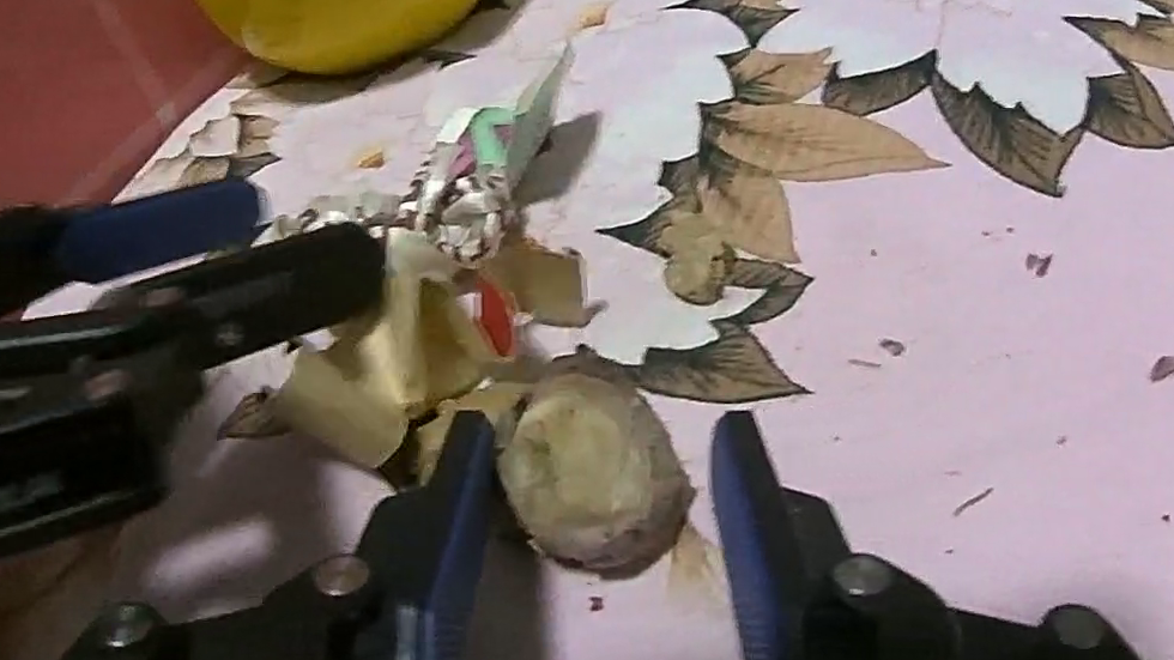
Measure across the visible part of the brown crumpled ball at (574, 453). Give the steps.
Actual size ≈ 3.6 cm
Endpoints: (526, 386), (653, 563)
Size in the image = √((653 − 526)² + (563 − 386)²) = 218 px
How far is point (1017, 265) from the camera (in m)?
0.129
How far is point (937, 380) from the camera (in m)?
0.121
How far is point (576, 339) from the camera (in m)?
0.152
